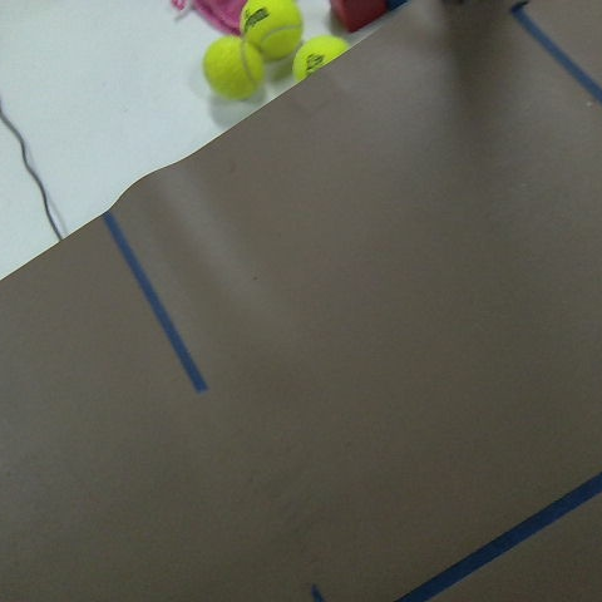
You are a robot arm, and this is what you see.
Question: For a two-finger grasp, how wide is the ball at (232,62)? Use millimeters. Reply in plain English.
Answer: The real width of the ball at (232,62) is roughly 63 millimeters.

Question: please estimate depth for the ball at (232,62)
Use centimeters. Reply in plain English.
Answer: Seen from the camera, the ball at (232,62) lies at a depth of 60.8 centimeters.

